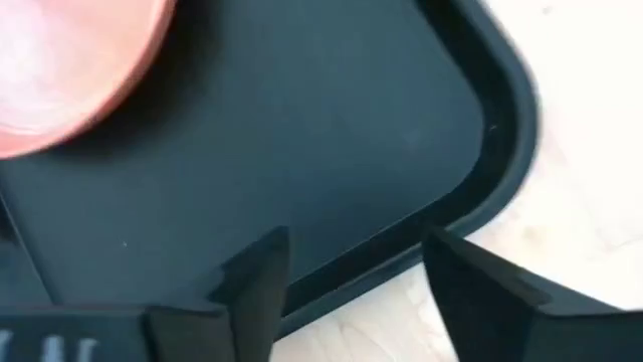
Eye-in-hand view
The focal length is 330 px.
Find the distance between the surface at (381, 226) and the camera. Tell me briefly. Looking through the camera, the surface at (381, 226) is about 18.0 centimeters away.
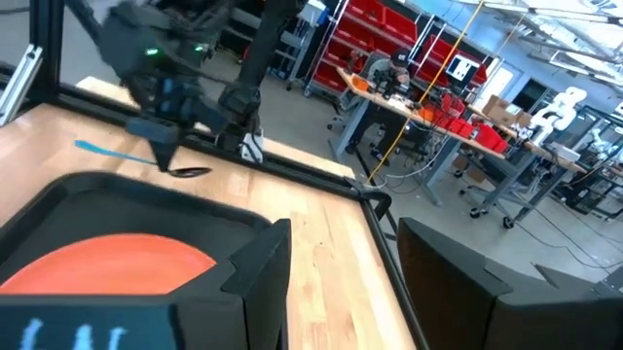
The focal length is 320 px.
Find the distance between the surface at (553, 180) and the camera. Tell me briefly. Looking through the camera, the surface at (553, 180) is about 326.7 centimeters away.
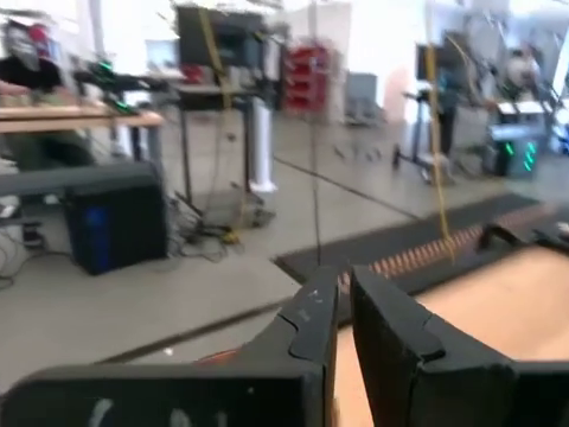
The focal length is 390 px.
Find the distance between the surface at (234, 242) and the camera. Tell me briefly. Looking through the camera, the surface at (234, 242) is about 260.9 centimeters away.
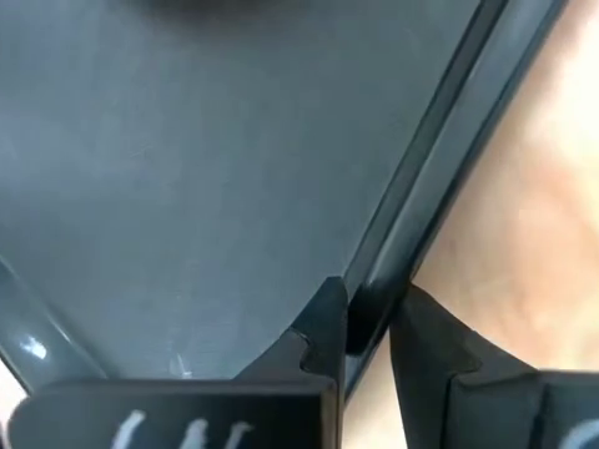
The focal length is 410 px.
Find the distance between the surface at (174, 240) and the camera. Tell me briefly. Looking through the camera, the surface at (174, 240) is about 16.1 centimeters away.
